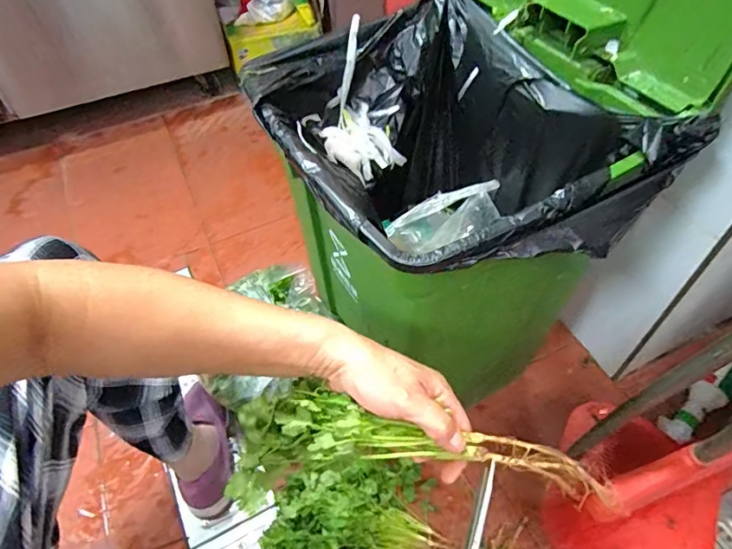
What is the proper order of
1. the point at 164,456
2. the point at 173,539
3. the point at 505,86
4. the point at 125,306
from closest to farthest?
the point at 125,306 < the point at 505,86 < the point at 164,456 < the point at 173,539

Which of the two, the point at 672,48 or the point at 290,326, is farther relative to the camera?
the point at 672,48

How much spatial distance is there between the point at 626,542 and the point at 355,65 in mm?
822

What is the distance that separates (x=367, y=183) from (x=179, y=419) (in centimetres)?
43.6

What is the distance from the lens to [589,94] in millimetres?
543

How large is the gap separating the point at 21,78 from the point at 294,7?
0.81 m

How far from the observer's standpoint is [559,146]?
649 mm

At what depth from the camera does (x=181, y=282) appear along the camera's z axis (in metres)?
0.35

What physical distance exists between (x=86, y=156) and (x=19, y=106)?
0.20 metres

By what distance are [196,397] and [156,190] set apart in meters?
0.75

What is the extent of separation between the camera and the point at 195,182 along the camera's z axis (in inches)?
54.58

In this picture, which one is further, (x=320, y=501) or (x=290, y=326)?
(x=320, y=501)

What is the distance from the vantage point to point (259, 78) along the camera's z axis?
57.3 cm

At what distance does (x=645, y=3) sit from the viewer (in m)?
0.52

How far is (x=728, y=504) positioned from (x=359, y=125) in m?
0.84

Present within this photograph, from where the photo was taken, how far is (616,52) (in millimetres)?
546

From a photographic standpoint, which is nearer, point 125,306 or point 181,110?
point 125,306

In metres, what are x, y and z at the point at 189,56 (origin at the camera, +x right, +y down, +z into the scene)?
(-0.519, -0.640, 1.428)

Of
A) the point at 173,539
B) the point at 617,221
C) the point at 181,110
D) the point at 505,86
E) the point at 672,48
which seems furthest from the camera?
the point at 181,110

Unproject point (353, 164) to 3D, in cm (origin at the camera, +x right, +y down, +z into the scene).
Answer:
(-1.8, -15.1, 66.4)

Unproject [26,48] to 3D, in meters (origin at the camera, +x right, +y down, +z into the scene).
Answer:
(-0.873, -0.581, 1.250)

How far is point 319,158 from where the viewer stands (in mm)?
496

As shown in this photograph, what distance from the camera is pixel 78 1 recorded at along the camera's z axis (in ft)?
3.92
